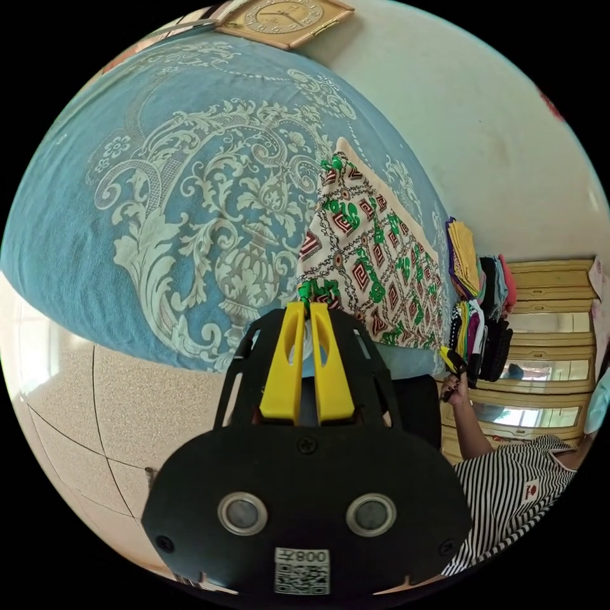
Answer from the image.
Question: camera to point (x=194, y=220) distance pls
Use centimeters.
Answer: 18.7 centimeters

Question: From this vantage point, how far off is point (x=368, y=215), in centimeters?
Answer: 38.7 centimeters

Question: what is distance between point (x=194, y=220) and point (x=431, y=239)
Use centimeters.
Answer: 99.7 centimeters

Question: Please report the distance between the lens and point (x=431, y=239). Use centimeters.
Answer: 74.5 centimeters

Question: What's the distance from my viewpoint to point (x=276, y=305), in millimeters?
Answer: 256 millimeters

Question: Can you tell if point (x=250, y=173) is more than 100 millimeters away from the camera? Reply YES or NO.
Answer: YES

